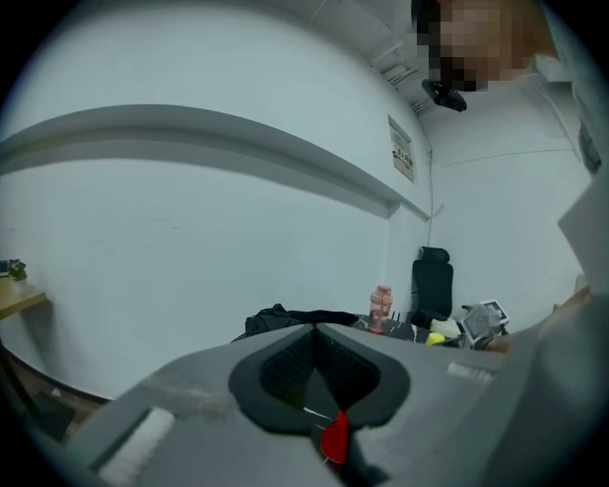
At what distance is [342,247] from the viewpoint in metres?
0.88

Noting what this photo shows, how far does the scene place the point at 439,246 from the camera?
1222 mm

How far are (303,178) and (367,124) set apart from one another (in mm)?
595

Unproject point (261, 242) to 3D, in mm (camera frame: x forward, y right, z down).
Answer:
(647, -191, -7)

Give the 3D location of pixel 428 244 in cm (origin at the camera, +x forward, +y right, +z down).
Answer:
(131.2, 132.6, 0.7)

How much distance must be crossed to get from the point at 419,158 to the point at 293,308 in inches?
71.81

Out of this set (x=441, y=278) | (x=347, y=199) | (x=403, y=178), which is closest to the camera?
(x=347, y=199)

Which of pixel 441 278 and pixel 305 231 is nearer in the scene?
pixel 305 231

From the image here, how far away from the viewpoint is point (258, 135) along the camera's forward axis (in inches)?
21.49

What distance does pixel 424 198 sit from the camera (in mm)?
1199

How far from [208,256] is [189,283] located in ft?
0.44

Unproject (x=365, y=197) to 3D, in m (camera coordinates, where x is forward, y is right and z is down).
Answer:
(0.978, 0.425, -0.326)

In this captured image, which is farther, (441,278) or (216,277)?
(441,278)

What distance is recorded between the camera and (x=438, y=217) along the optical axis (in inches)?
49.07

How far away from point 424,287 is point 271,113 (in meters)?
1.63

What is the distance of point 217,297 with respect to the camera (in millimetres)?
554

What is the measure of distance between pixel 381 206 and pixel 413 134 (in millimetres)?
1054

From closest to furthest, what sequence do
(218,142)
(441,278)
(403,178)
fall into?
1. (218,142)
2. (403,178)
3. (441,278)

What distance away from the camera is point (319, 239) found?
2.611 ft

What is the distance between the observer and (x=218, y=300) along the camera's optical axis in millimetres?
556

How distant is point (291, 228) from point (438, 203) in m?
1.64

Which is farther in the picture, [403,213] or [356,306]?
[403,213]

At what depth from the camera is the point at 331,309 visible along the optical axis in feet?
2.78
